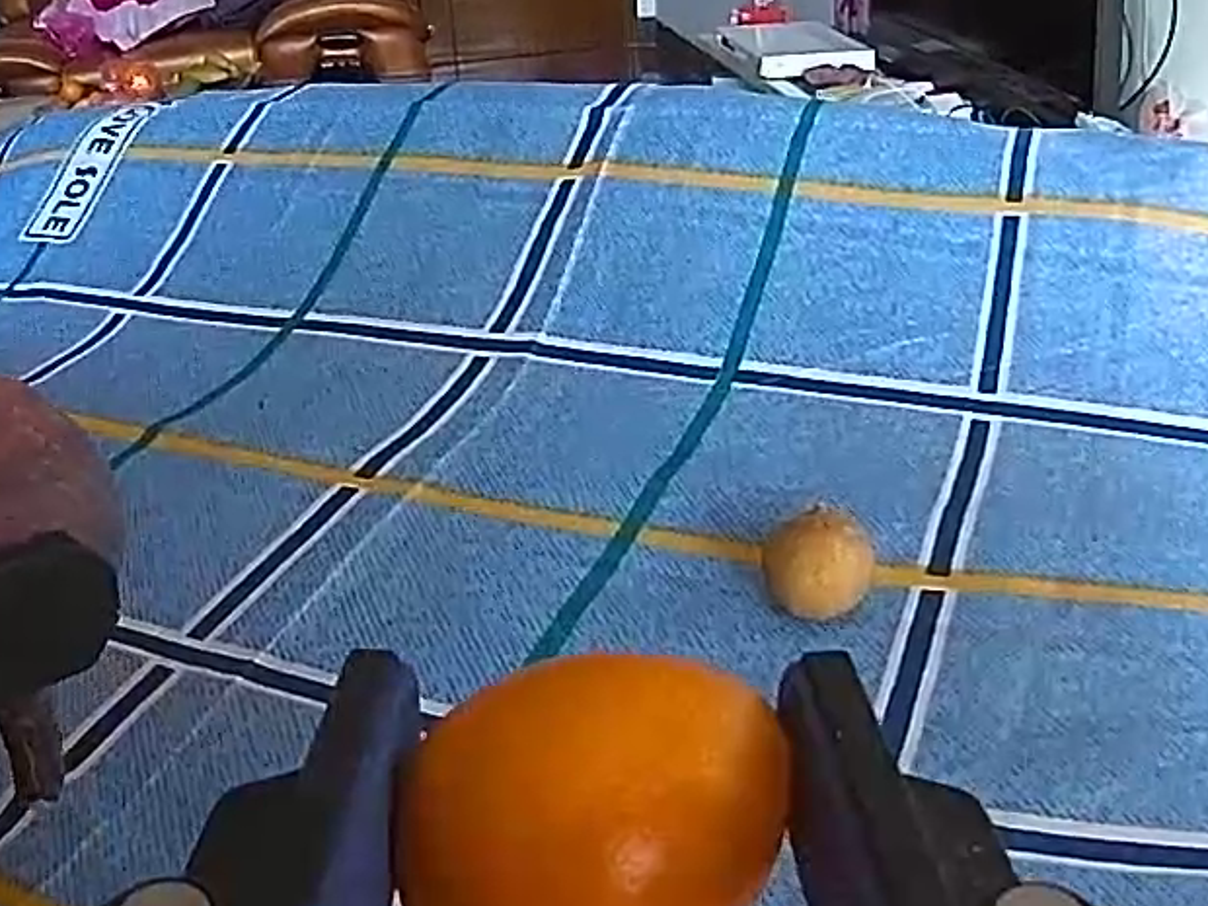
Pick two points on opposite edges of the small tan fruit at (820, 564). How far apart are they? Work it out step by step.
True span ~ 2.7 cm
Edges: (760, 578), (878, 551)
Apparent span = sqrt((878 - 760)**2 + (578 - 551)**2) = 121 px
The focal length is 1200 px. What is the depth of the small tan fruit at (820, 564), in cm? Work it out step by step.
Distance = focal length * true span / apparent span = 1200 * 2.7 / 121 = 26.8 cm
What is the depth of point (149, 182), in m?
0.484
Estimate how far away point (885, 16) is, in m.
2.088
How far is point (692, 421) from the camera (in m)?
0.340
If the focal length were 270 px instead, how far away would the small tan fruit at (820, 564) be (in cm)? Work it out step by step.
Distance = focal length * true span / apparent span = 270 * 2.7 / 121 = 6.0 cm
